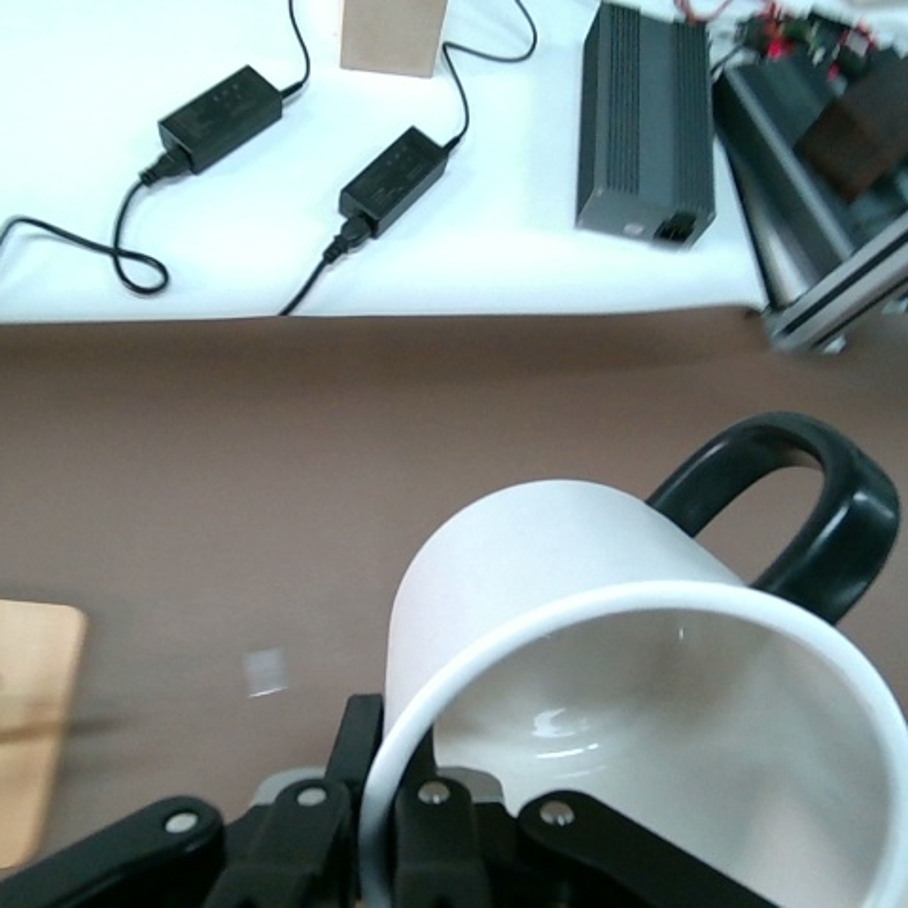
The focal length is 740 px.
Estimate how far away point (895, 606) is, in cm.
63.1
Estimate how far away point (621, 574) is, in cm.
11.5
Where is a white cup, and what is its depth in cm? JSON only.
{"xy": [576, 651], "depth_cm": 19.9}
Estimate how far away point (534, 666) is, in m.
0.202
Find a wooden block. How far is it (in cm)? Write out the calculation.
Pixel: (390, 36)
Endpoints: (343, 34), (439, 39)
Span in the image = sqrt((439 - 343)^2 + (39 - 34)^2) = 96 px
Physical span ≈ 9.1 cm
Depth = focal length * physical span / span in the image = 740 * 9.1 / 96 = 70.1 cm
